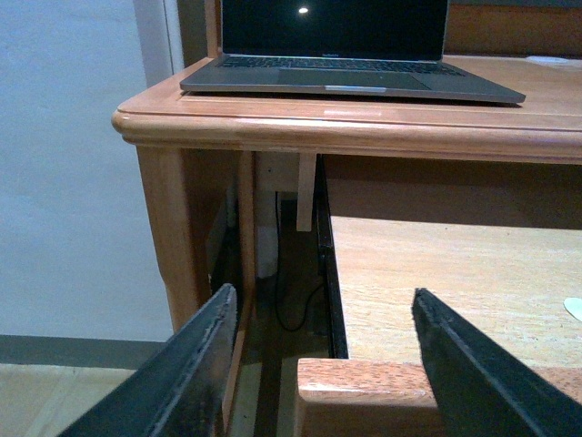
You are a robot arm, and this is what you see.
What's the camera-distance offset of pixel [19, 160] beyond the desk leg @ [177, 228]? Answer: In this image, pixel [19, 160] is behind the desk leg @ [177, 228] by roughly 275 millimeters.
Pick the farther one: pixel [245, 309] or pixel [453, 279]. Answer: Of pixel [245, 309] and pixel [453, 279], the more remote from the camera is pixel [245, 309].
Find the depth of pixel [214, 349]. Answer: From where the picture was taken, pixel [214, 349] is about 80 millimeters away.
What's the distance from my viewpoint to pixel [314, 368]? Answer: In this image, the depth of pixel [314, 368] is roughly 145 millimeters.
